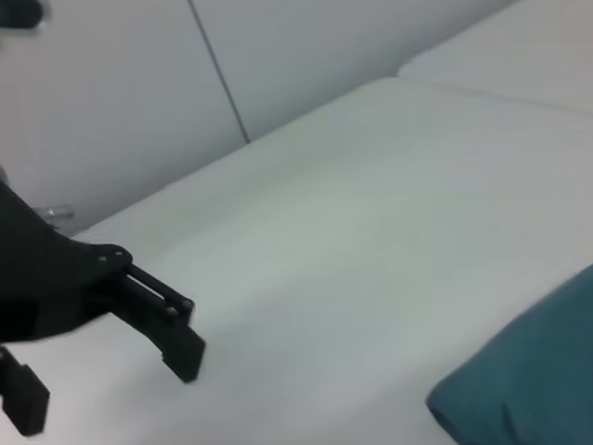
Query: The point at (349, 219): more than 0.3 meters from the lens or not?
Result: yes
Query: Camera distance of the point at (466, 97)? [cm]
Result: 74.7 centimeters
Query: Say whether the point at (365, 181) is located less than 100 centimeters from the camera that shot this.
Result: yes
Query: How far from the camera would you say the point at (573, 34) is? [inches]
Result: 30.8 inches
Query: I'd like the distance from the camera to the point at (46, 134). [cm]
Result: 83.1 centimeters
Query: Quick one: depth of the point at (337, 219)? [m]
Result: 0.623 meters
